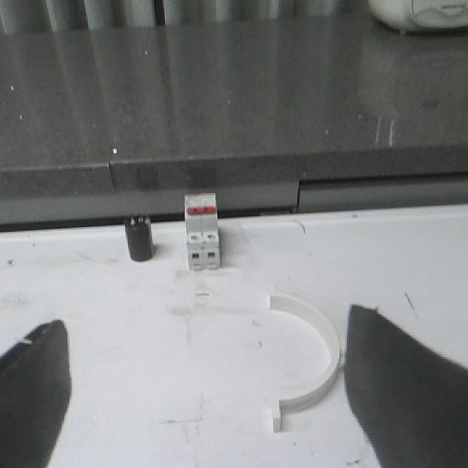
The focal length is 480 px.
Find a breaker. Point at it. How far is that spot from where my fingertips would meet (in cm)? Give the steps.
Where the fingertips would meet: at (213, 354), depth ≈ 11.7 cm
Breaker: at (201, 209), depth ≈ 51.4 cm
Forward = object depth − fingertip depth = 51.4 − 11.7 = 39.7 cm
Right of the fingertips ≈ -0.3 cm
Down from the fingertips ≈ -4.7 cm
Total distance = √(forward² + right² + down²) = √(39.7² + (-0.3)² + (-4.7)²) = 40.0 cm
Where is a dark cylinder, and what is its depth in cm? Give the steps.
Position in the image: (136, 223)
Edges: (136, 216), (140, 261)
Span in the image = √((140 − 136)² + (261 − 216)²) = 45 px
True span ≈ 5.4 cm
Distance = focal length × true span / span in the image = 480 × 5.4 / 45 = 57.6 cm
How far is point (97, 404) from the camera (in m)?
0.413
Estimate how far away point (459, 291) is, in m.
0.494
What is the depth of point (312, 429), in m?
0.384
